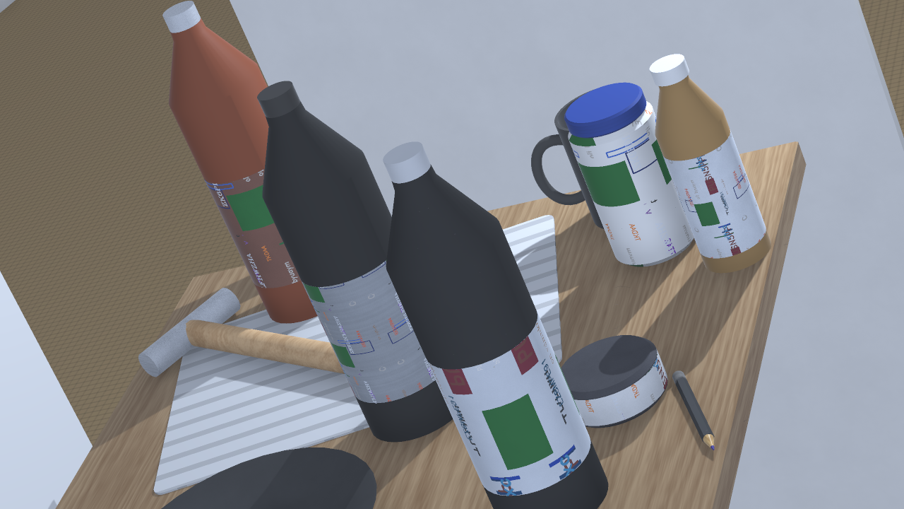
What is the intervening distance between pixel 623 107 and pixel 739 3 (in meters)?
0.531

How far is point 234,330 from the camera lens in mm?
2265

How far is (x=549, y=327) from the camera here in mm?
2100

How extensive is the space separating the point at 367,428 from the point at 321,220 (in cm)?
22.5

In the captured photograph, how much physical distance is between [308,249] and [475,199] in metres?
0.826

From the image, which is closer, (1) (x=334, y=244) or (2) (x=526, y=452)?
(2) (x=526, y=452)

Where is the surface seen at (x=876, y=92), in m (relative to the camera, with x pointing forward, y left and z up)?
(2.577, -0.444, 0.169)

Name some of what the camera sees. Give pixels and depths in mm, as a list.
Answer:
- pencil [693,408]: 1888 mm
- hammer [233,340]: 2259 mm

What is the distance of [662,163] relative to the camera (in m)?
2.097

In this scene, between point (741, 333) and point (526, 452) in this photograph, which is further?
point (741, 333)

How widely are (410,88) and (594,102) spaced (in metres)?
0.628

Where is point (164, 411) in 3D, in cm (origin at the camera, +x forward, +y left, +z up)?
(223.9, 26.2, -14.3)

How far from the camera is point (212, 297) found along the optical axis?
2343 mm

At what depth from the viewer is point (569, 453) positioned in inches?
71.27

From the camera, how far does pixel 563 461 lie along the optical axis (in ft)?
5.932

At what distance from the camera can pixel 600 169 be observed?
6.848 feet

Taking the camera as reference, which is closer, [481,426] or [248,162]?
[481,426]

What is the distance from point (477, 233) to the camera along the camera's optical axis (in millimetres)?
1737
